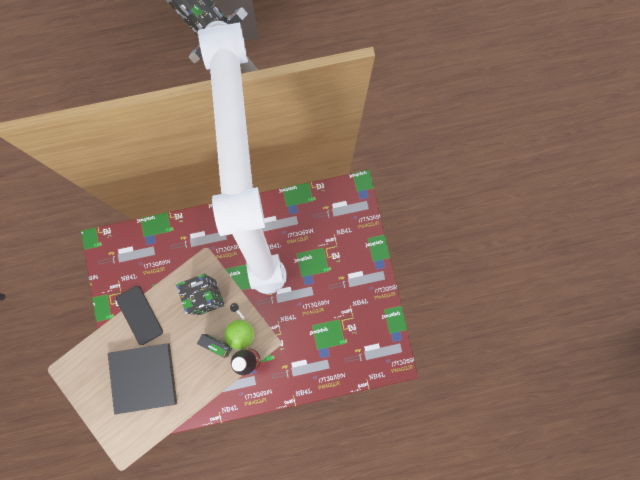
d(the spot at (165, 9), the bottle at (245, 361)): 1.87 m
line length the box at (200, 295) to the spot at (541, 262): 1.60 m
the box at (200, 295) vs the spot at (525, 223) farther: The spot at (525, 223)
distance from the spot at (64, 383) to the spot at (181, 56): 1.56 m
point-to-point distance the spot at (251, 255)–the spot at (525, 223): 1.63 m
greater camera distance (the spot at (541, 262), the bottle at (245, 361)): The spot at (541, 262)
